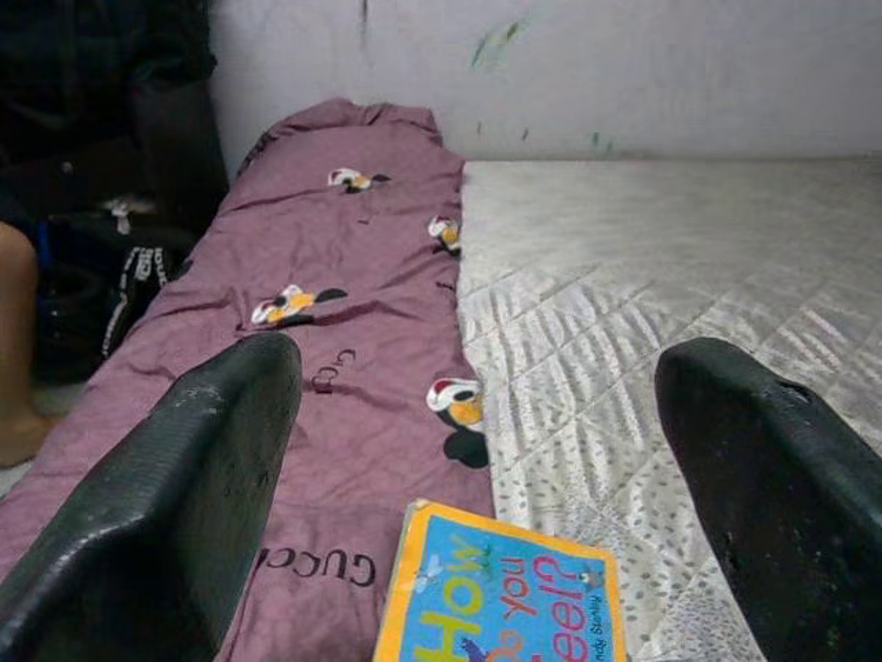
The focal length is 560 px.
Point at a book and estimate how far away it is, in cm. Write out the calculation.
Pixel: (499, 592)
Opposite edges: (390, 581), (616, 581)
Span in pixels = 616 - 390 = 226 px
True span ≈ 19.2 cm
Depth = focal length * true span / span in pixels = 560 * 19.2 / 226 = 47.6 cm
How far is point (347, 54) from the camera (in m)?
1.336
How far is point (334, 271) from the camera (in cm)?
89.0
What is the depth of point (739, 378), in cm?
7.9
